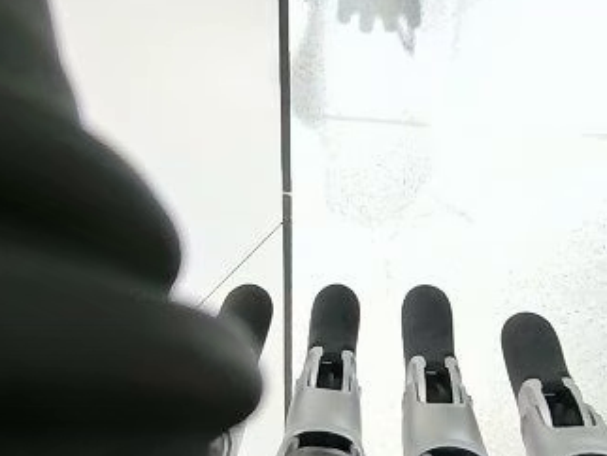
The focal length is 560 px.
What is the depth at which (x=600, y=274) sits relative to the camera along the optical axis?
608 millimetres

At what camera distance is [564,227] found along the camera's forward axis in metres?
0.608

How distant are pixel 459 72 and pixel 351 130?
12.7 centimetres

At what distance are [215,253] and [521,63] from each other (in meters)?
0.366

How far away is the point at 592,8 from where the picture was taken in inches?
21.83

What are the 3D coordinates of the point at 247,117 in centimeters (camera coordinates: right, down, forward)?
(-4.9, -9.7, 51.7)

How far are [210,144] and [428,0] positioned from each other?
0.293m

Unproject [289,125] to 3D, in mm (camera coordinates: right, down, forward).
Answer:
(-15, -114, 645)

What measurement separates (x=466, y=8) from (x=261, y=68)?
22.4 centimetres

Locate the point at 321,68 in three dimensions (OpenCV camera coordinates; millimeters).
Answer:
(21, -171, 633)

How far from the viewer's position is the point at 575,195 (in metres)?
0.598

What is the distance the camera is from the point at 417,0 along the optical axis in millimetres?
598

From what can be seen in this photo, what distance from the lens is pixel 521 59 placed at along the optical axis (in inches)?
23.02

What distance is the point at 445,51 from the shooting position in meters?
0.604

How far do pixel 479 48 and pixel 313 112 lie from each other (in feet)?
0.608

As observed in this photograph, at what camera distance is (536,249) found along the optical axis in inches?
24.49

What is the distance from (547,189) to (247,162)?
32.4cm

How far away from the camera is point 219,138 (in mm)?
474
